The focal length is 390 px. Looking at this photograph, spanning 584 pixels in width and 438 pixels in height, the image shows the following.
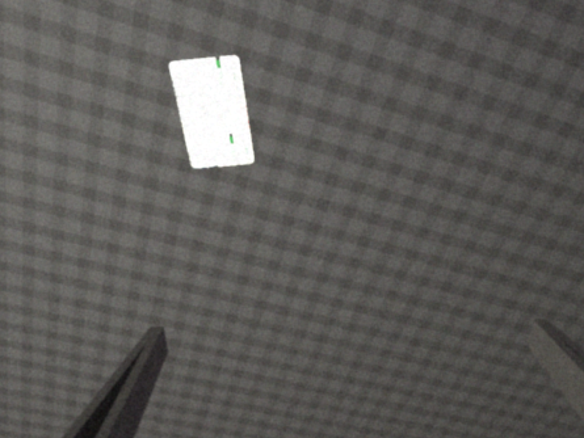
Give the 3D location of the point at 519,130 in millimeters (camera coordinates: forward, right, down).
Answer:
(333, 194, -76)

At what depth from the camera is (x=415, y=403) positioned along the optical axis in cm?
47.5

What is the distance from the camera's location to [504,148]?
33.9 centimetres

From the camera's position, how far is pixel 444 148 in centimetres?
34.0

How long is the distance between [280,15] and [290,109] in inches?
2.72

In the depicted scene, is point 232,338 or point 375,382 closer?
point 232,338

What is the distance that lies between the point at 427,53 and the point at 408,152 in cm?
8.0

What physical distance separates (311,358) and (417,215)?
0.663 feet

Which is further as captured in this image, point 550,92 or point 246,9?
point 550,92

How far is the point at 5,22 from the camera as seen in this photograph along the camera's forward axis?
30.1 centimetres

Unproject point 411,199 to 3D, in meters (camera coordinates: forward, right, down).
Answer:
(0.360, 0.110, -0.017)

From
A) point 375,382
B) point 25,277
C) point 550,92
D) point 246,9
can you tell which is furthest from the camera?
point 375,382

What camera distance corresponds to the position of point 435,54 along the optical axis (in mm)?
308

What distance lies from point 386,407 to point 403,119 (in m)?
0.347

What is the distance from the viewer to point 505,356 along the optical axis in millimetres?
442

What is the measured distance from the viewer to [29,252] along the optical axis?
0.385 meters

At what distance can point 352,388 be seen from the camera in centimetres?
46.4

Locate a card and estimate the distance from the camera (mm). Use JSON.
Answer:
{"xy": [213, 110], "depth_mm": 326}
